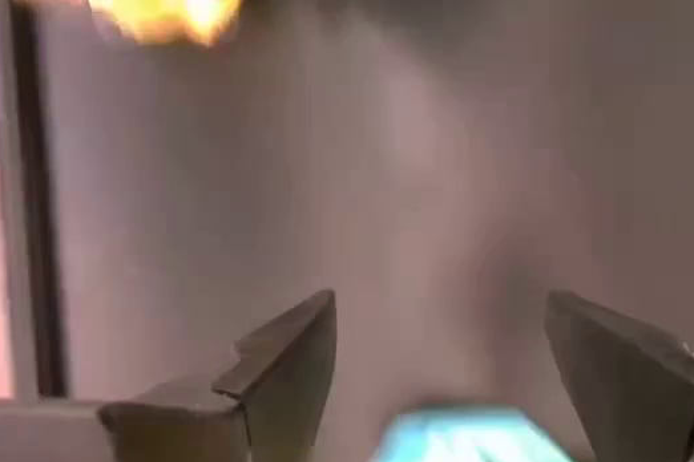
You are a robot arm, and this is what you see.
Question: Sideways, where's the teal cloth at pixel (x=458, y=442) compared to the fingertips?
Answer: 2.4 centimeters to the right

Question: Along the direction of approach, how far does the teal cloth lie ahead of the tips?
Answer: around 12.0 centimeters

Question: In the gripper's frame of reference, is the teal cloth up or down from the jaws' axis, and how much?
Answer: 16.0 centimeters down

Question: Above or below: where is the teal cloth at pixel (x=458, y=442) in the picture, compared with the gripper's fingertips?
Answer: below

